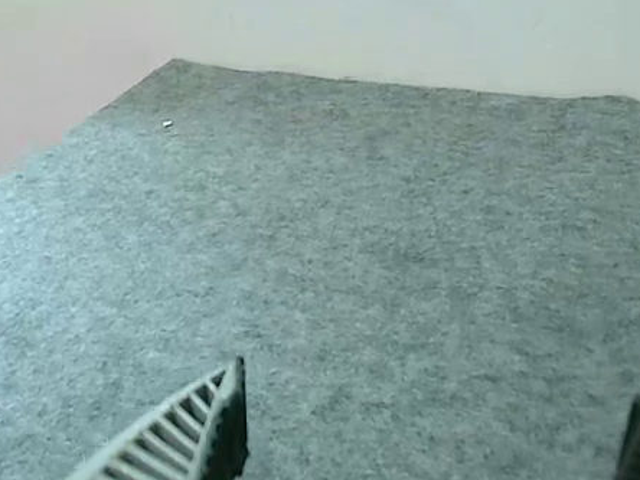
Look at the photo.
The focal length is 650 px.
Need the camera-distance difference: the point at (353, 156) minus the point at (2, 410).
[1] 247 mm [2] 444 mm [3] 137 mm
=> 3
Let me know the depth of the point at (353, 221).
[1] 363 mm [2] 515 mm
=> 1
Taking the point at (554, 447) as the reference, how far behind it is the point at (7, 423) in depth?
[1] 59 mm [2] 41 mm [3] 121 mm [4] 84 mm
=> 2
Give the depth of the point at (418, 143) relative to the camera.
[1] 423 mm [2] 1982 mm [3] 195 mm [4] 916 mm
=> 1
Please tell me the depth of the point at (580, 333) as seen from the camera.
[1] 554 mm [2] 2205 mm [3] 1105 mm [4] 277 mm
=> 4
What's the length of the vector from the point at (353, 156) to the point at (418, 143)?
[1] 21 mm [2] 43 mm
=> 2
Not the pixel distance, the real one: how far is the point at (2, 410) from the point at (7, 423)?
=> 9 mm
